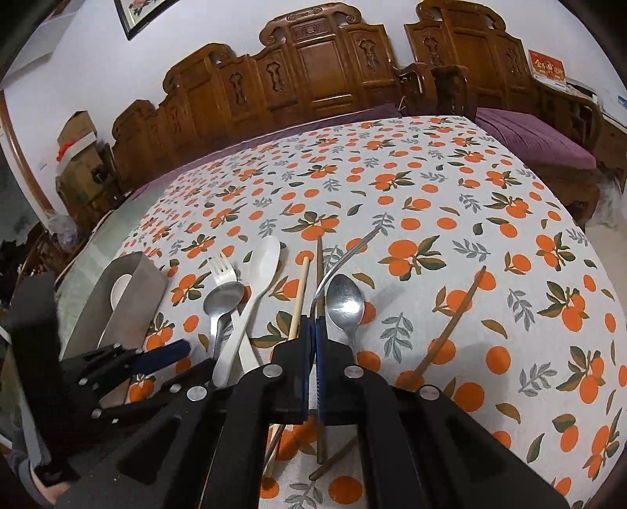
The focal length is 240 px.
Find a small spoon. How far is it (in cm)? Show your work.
Pixel: (345, 299)
Edge pixels: (331, 320), (361, 292)
Apparent size = sqrt((361 - 331)^2 + (320 - 292)^2) = 41 px
True size ≈ 3.1 cm
Depth = focal length * true size / apparent size = 240 * 3.1 / 41 = 18.1 cm
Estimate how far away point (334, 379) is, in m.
0.079
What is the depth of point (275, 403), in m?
0.070
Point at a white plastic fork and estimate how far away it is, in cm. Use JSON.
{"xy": [220, 267], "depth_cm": 26.9}
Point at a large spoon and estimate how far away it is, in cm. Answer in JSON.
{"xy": [264, 260], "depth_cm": 25.0}
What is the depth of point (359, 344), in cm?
16.6
